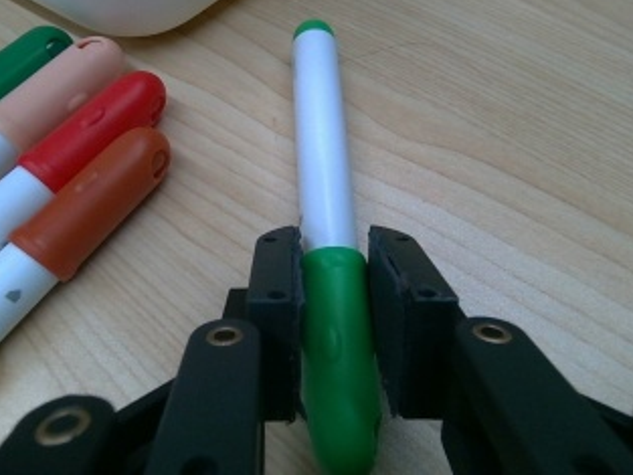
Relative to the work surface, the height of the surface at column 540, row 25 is 0.0 cm.
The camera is 10.8 cm above the work surface.
